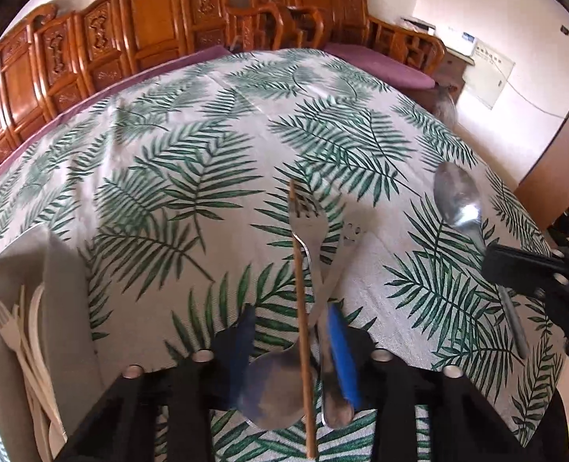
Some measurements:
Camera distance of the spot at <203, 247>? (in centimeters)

It's about 17.2 cm away.

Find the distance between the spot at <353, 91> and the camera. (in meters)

The spot at <353, 91> sits about 0.348 m away.

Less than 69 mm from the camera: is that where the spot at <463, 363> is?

no

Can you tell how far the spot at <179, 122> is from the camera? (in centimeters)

The depth is 26.9 cm.

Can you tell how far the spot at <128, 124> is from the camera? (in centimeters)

Maybe 27.6 cm.

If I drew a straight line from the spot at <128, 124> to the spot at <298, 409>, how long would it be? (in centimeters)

About 38.8 cm apart.

